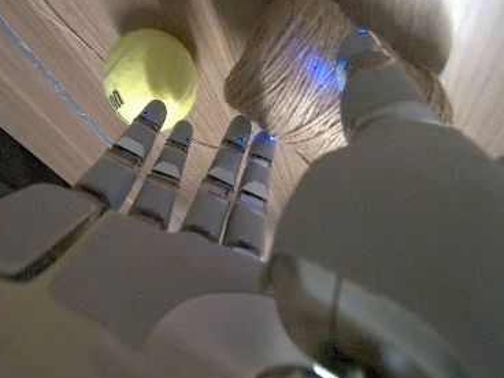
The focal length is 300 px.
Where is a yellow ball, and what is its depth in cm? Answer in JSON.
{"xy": [149, 69], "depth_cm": 19.4}
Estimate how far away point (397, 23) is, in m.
0.161
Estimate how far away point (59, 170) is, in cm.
61.1
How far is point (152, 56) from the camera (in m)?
0.196
